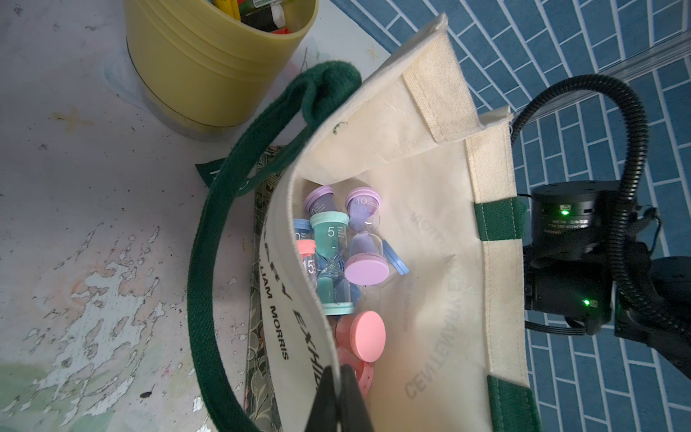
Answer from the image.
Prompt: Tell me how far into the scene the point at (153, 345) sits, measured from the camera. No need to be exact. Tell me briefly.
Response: That's 22 centimetres.

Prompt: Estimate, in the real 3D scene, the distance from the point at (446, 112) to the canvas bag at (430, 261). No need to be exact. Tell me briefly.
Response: Around 15 centimetres.

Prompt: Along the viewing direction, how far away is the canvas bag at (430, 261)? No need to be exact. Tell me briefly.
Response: I'd estimate 26 centimetres.

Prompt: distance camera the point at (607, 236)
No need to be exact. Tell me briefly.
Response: 20 centimetres or so.

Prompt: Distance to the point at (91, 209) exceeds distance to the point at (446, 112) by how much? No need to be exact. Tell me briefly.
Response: Close to 4 centimetres.

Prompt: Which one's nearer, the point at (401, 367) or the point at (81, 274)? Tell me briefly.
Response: the point at (81, 274)

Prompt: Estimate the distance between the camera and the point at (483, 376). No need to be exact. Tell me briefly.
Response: Somewhere near 23 centimetres.

